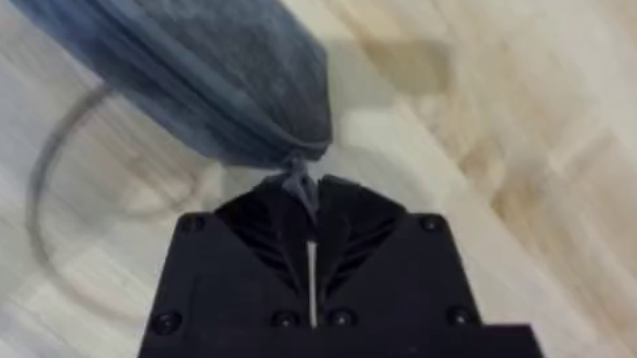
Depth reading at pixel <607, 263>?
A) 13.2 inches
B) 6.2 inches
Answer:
A)
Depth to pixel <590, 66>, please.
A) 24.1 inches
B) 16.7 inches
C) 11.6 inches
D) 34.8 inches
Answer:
C)
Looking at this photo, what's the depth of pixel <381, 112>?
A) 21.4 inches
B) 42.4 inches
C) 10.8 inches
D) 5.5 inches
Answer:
C)
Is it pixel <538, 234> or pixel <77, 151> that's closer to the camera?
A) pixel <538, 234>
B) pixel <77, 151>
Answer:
B)
